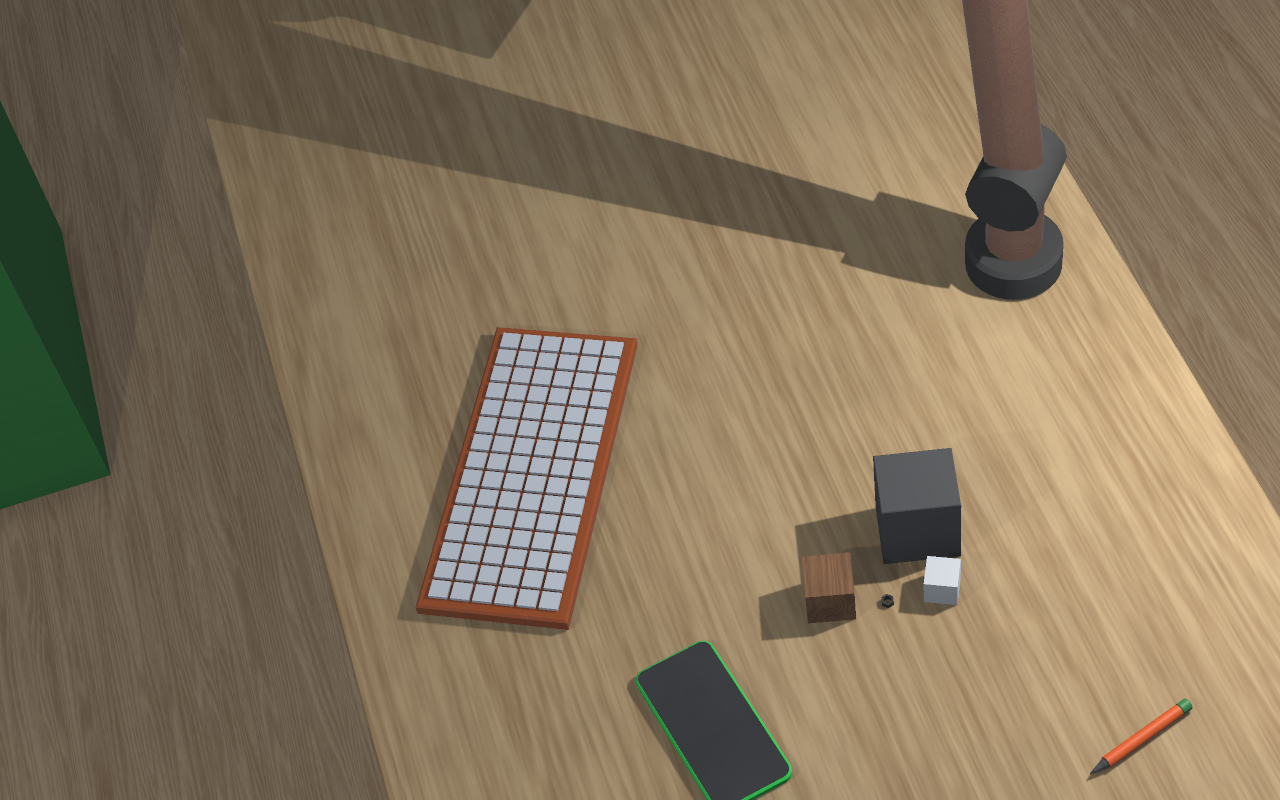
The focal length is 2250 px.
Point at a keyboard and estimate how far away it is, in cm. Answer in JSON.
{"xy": [529, 479], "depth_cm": 193.1}
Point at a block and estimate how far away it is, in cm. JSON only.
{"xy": [942, 580], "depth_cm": 181.1}
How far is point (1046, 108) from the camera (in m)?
2.996
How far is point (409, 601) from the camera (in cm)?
188.9
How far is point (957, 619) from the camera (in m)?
1.819
